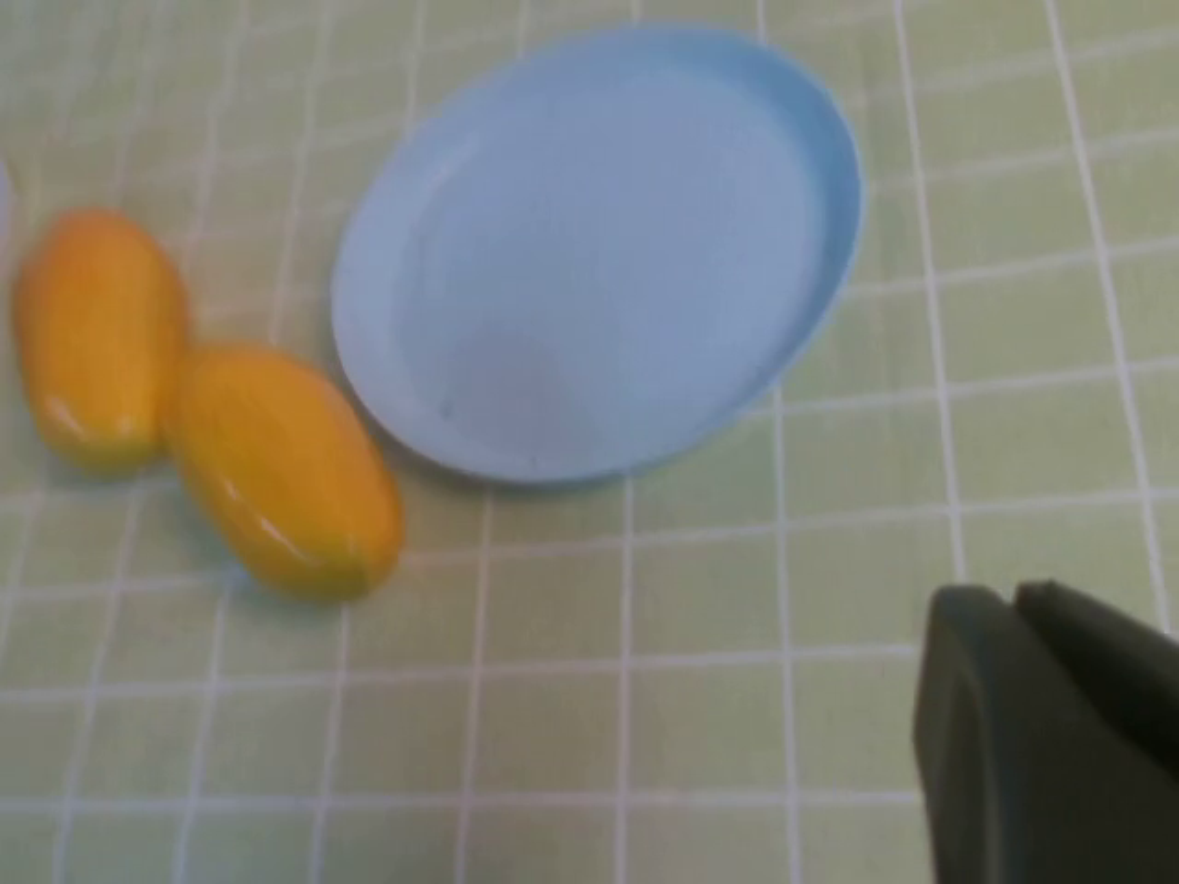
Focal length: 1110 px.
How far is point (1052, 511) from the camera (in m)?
0.315
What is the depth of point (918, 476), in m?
0.332
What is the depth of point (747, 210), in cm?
38.6
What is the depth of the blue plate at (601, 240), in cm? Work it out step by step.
True size ≈ 18.8 cm
Edges: (367, 408), (830, 99)
Size in pixels = sqrt((830 - 367)^2 + (408 - 99)^2) = 557 px
Distance from the camera = focal length * true size / size in pixels = 1110 * 18.8 / 557 = 37.5 cm
